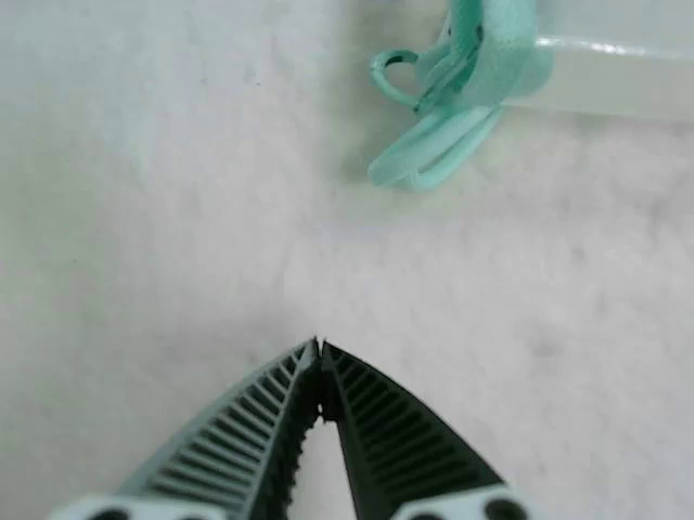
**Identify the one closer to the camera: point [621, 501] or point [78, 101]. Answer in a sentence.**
Point [621, 501] is in front.

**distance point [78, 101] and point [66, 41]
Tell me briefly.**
2.8 centimeters

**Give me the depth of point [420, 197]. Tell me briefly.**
About 18.3 centimeters.

